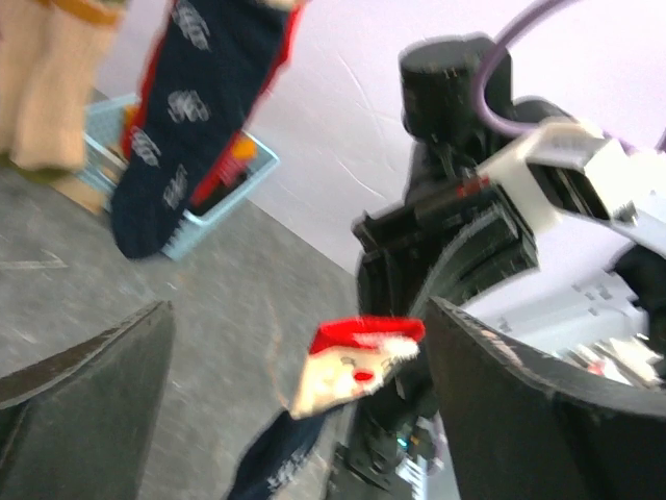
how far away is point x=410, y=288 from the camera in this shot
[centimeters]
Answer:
28 cm
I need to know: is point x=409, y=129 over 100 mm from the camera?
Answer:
yes
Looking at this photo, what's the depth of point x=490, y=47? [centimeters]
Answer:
30 cm
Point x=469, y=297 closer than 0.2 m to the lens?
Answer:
no
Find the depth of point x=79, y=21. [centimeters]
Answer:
38 cm
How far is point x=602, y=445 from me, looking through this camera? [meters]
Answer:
0.06 m
